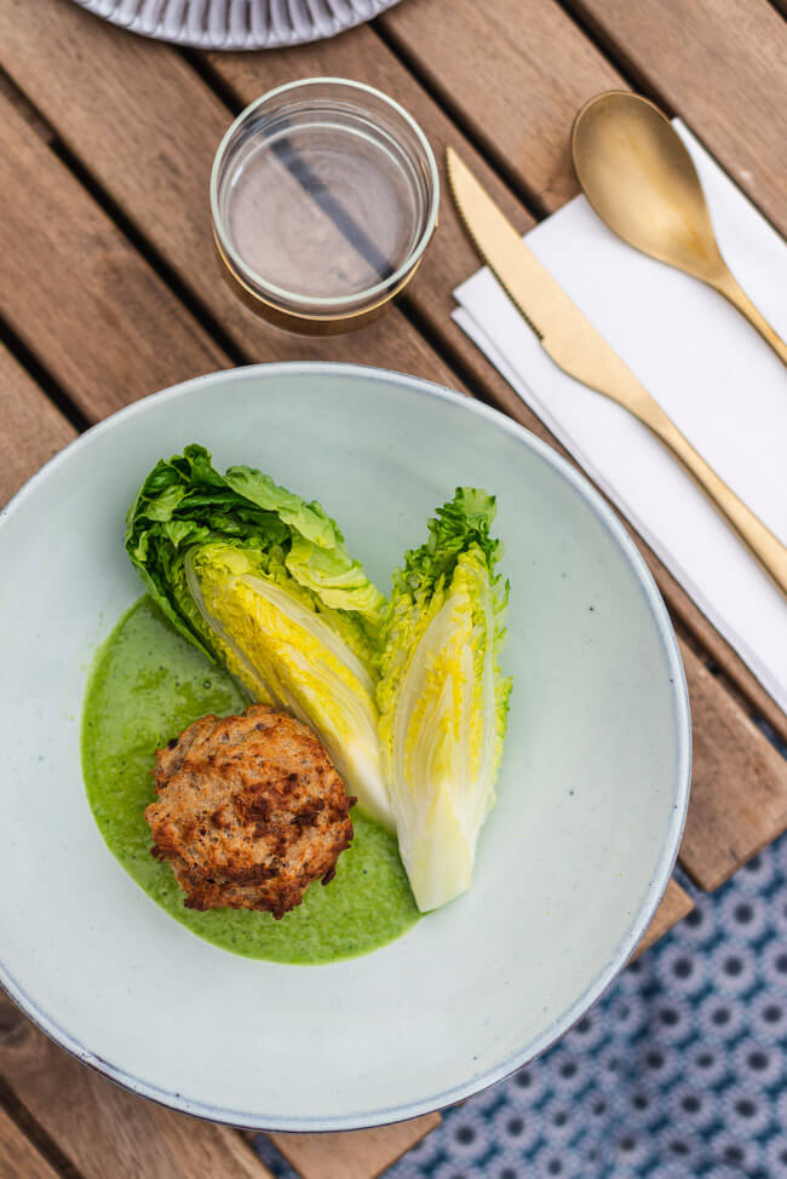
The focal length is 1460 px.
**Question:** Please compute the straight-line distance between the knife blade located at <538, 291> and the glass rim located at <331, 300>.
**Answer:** 7.5 centimetres

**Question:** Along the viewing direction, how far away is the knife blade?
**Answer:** 50.3 centimetres

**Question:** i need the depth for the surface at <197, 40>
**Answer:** 50.1 centimetres

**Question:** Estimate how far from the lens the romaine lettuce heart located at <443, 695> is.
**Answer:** 46.9 centimetres

